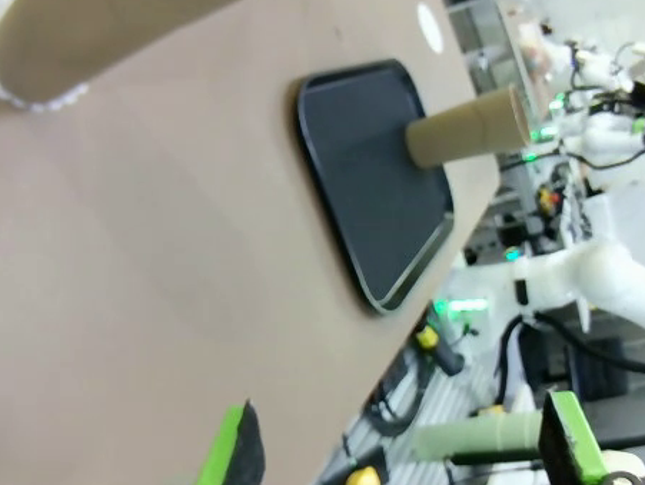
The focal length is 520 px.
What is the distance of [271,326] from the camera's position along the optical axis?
0.404 metres

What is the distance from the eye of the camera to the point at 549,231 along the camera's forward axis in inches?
94.94

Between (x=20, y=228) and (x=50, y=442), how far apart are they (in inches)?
4.48

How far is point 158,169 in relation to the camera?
0.339 metres

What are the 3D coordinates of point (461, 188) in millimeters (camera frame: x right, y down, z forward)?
(237, -93, 873)

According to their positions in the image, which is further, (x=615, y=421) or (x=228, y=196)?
(x=615, y=421)

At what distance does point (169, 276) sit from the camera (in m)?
0.331

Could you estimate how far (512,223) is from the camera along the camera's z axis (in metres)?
2.543

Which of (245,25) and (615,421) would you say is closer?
(245,25)

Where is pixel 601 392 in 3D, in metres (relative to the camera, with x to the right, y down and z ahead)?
(1.853, 1.015, 3.068)

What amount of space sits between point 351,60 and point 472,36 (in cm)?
438.1

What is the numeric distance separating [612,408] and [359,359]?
12.545 ft

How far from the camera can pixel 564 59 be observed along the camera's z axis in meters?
2.065

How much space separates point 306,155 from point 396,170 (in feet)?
0.636

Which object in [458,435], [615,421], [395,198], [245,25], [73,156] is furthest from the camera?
[615,421]

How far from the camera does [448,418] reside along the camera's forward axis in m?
0.979

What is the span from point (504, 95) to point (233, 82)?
1.175ft

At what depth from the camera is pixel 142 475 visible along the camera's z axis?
27.8cm

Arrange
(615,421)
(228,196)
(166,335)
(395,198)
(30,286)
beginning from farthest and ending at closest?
(615,421) → (395,198) → (228,196) → (166,335) → (30,286)

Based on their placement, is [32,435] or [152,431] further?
[152,431]

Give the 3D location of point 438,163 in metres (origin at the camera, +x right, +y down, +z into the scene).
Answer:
(0.158, -0.108, 0.703)

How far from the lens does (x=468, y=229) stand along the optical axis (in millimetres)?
857

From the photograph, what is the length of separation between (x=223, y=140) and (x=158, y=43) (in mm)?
92
